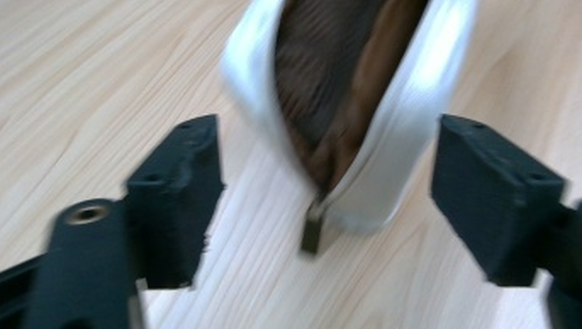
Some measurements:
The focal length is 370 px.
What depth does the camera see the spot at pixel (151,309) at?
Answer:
roughly 18 centimeters
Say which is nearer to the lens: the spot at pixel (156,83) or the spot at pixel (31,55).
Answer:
the spot at pixel (156,83)
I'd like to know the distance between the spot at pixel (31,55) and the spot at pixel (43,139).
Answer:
roughly 11 centimeters
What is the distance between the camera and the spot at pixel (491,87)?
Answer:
roughly 23 centimeters
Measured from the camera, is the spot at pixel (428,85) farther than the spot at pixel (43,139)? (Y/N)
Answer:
N
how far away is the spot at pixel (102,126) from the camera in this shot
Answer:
roughly 26 centimeters
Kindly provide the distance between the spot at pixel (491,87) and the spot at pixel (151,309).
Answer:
roughly 23 centimeters
